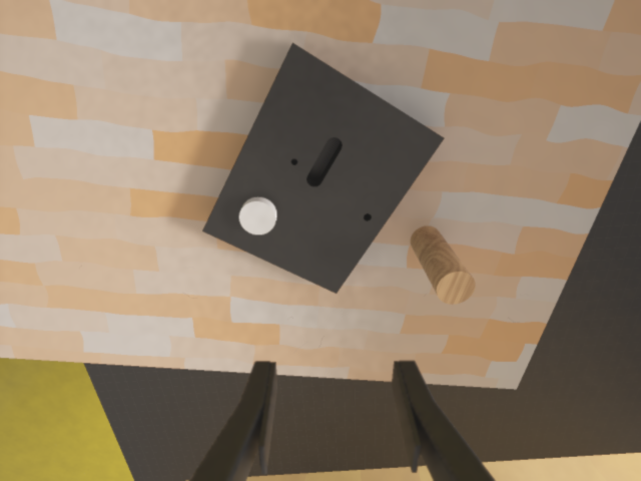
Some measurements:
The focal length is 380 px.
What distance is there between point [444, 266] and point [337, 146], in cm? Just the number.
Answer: 12
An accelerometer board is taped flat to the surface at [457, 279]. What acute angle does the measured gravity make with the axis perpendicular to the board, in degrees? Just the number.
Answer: 0
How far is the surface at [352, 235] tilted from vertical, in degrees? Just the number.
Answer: 90
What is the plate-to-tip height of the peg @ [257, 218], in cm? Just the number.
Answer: 1
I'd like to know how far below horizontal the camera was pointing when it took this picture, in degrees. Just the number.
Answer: 64
